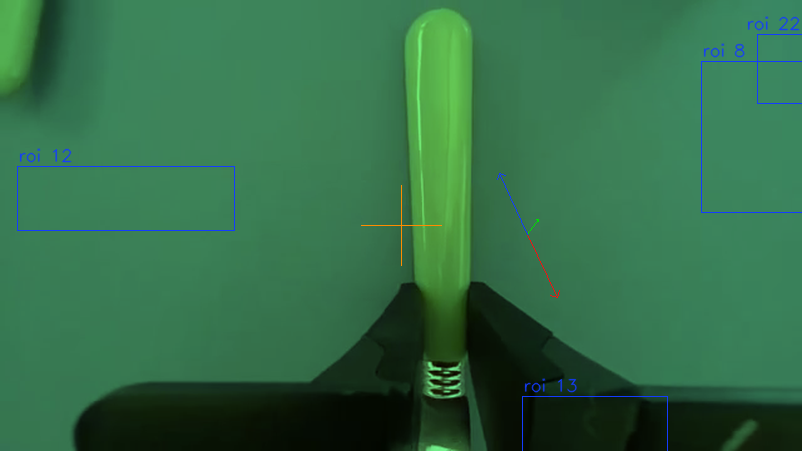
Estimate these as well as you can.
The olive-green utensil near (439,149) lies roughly 40 millimetres from the fingertips.
